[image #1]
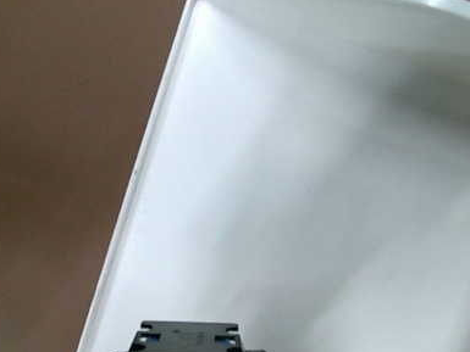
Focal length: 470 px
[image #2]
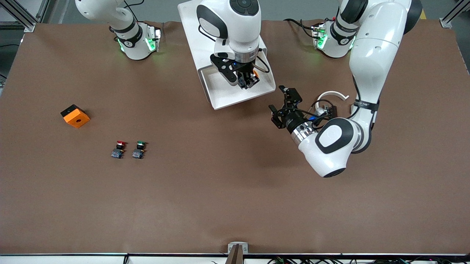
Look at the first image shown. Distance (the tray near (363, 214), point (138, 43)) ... 27.1 centimetres
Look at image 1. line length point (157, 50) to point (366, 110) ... 24.7 centimetres
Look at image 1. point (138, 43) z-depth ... 40.7 centimetres
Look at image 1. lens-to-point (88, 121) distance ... 40.9 centimetres
